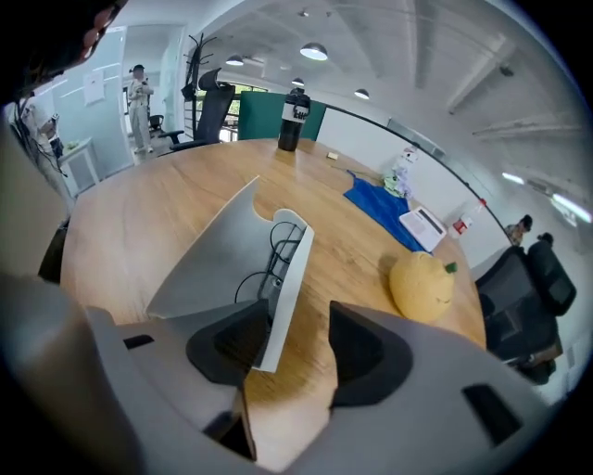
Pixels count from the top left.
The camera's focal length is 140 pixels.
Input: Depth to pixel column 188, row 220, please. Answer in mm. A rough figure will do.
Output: approx. 162 mm
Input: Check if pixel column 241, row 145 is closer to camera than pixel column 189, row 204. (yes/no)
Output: no
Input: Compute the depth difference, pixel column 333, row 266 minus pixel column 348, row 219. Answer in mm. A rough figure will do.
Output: approx. -82 mm
